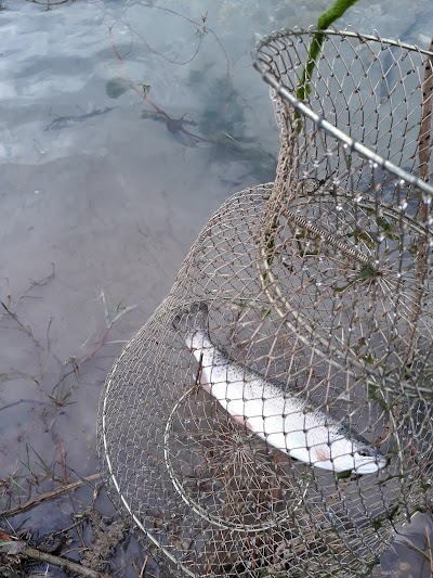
Which is bigger, the trap base ring @ (200, 501) or the silver fish @ (275, 407)?
the silver fish
Quick one: is the silver fish @ (275, 407) under 0.2 m wide? (Y/N)
Y
